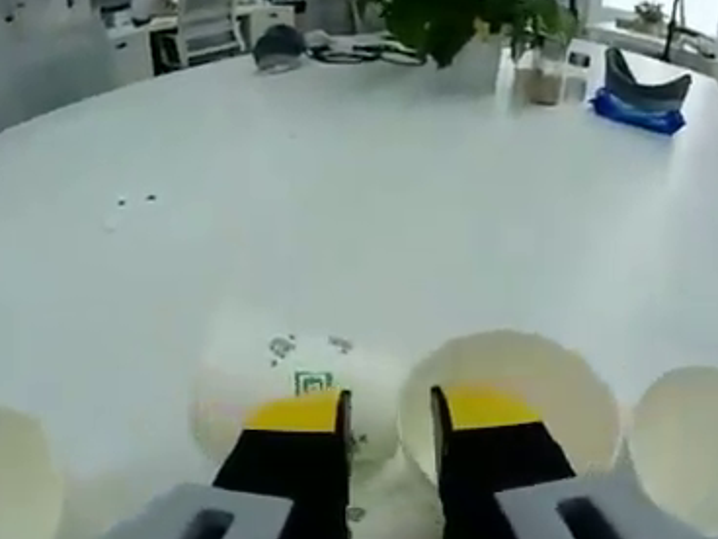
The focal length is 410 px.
Of the two, the surface at column 84, row 399 and the white desk @ column 340, row 215, the one nearest the camera is the surface at column 84, row 399.
In camera coordinates, the tipped cup @ column 291, row 381 has a depth of 155 millimeters.
From the tipped cup @ column 291, row 381 to the white desk @ column 340, row 215 it is 227 millimeters.
Between the surface at column 116, row 481 and the surface at column 432, row 26, the one closer to the camera is the surface at column 116, row 481.
The direct distance between the plant @ column 461, row 20 and the surface at column 344, row 286 works out to 511 millimeters.
Between the plant @ column 461, row 20 and the surface at column 344, row 286, the greater distance from the camera belongs to the plant @ column 461, row 20.
Measured in 3D, the distance from the surface at column 116, row 481 to the surface at column 326, row 137 is 442 millimeters.
